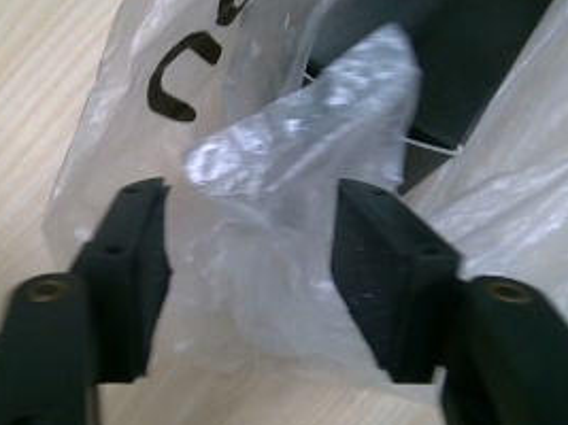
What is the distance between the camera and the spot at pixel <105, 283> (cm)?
7.4
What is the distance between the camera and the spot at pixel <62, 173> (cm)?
15.9
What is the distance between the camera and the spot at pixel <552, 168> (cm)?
16.7
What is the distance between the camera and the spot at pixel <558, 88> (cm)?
17.4
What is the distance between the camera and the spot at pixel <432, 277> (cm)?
8.0
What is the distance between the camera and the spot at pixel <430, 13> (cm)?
13.3
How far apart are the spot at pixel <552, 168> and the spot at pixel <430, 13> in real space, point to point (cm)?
7.1
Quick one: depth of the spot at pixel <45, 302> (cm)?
6.5
